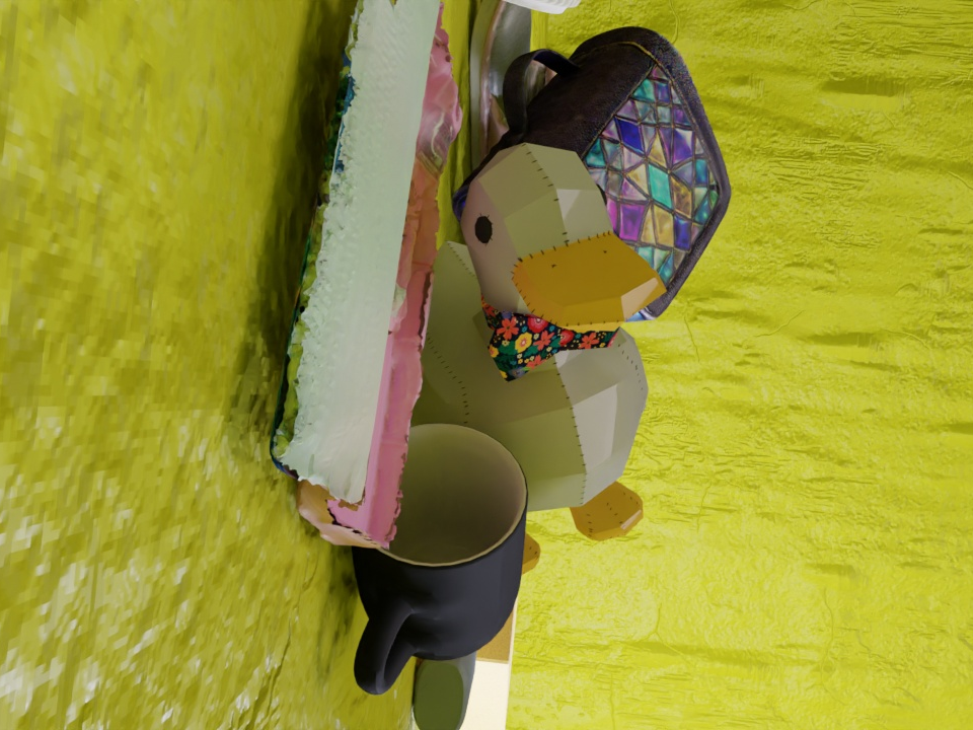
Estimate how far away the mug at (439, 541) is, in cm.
45.1
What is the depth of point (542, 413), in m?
0.455
